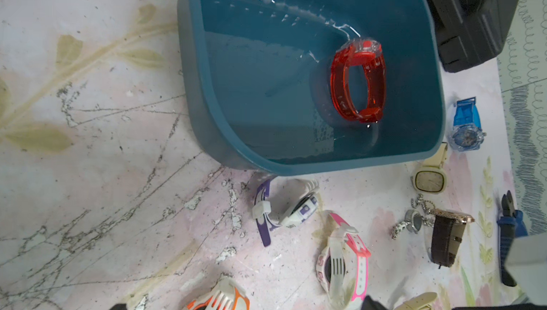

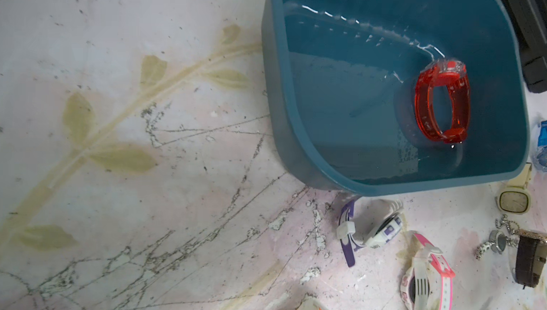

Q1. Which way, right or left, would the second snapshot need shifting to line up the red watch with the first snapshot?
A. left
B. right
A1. A

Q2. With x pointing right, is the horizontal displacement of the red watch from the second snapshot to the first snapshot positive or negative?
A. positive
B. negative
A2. B

